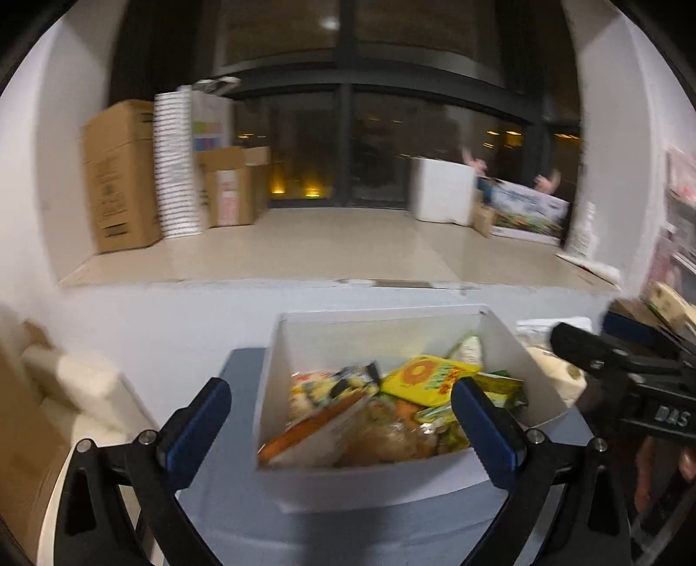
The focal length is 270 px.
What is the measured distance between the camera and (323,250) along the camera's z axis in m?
0.48

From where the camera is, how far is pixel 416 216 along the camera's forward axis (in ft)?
2.35

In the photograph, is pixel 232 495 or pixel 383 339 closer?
pixel 232 495

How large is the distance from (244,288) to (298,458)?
0.942 feet

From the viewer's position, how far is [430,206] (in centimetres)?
67.9

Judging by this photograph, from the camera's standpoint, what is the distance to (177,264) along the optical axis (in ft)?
1.42

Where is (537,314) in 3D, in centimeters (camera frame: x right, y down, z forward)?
(37.0, 2.4, 41.0)

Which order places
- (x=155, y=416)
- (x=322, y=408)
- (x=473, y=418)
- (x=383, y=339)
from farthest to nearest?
1. (x=155, y=416)
2. (x=383, y=339)
3. (x=322, y=408)
4. (x=473, y=418)

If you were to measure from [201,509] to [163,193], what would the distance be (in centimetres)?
67.3

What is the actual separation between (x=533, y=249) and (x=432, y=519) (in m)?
0.67

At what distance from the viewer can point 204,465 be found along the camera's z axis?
9.55 inches

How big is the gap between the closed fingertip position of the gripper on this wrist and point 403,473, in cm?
10.5

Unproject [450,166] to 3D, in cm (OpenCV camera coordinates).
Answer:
(29.0, -36.3, 61.5)

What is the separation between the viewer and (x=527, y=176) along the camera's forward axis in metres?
0.76

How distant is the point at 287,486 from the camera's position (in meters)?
0.16

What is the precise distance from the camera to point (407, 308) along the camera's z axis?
0.34 m

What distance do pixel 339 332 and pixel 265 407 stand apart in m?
0.16

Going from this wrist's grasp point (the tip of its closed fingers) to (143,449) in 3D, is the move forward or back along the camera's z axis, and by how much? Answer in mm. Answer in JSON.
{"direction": "back", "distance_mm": 74}

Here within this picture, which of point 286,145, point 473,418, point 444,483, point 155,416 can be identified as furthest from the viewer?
point 286,145

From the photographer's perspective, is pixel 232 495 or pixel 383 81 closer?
pixel 232 495

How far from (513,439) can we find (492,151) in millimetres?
1020

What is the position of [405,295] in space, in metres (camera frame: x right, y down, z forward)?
(0.092, -0.008, 0.389)

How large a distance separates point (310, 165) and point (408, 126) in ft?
1.15

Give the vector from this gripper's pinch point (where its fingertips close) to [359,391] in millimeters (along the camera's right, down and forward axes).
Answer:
(11, 24, 38)

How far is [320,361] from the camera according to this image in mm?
363

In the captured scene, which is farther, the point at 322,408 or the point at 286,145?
the point at 286,145

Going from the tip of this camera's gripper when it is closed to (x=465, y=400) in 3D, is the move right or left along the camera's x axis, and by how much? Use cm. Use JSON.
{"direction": "right", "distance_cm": 5.0}
